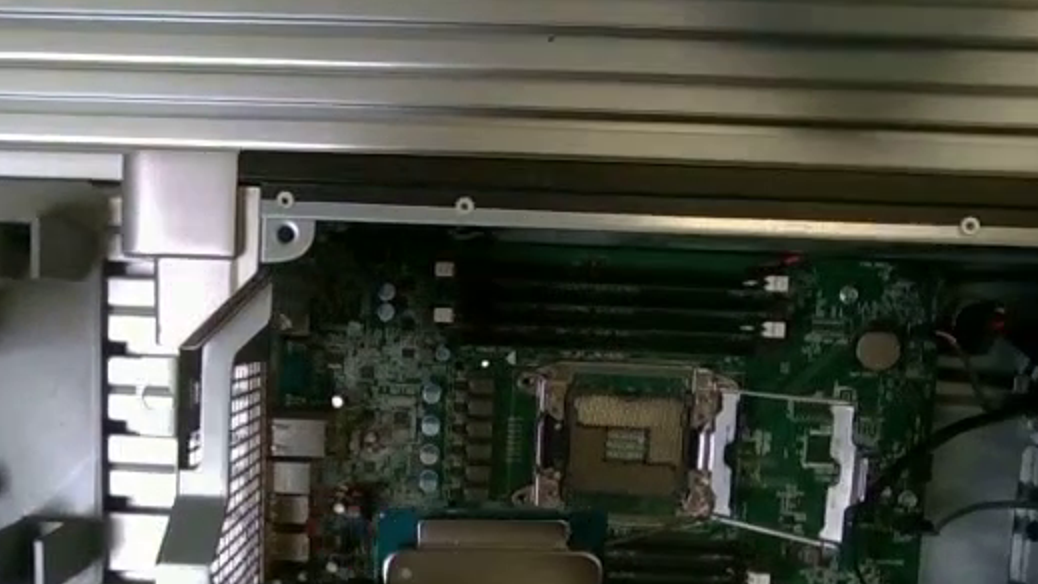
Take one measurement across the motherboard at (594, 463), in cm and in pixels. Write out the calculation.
True span ≈ 30.3 cm
Endpoints: (274, 441), (922, 487)
Span in the image = √((922 - 274)² + (487 - 441)²) = 650 px
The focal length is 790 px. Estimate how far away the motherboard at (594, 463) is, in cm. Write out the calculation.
Distance = focal length · true span / span in the image = 790 · 30.3 / 650 = 36.8 cm
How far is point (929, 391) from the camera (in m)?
0.365
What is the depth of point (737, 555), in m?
0.370
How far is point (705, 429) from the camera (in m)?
0.363
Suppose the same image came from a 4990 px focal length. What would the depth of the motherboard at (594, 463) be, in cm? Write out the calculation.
Distance = focal length · true span / span in the image = 4990 · 30.3 / 650 = 232.6 cm
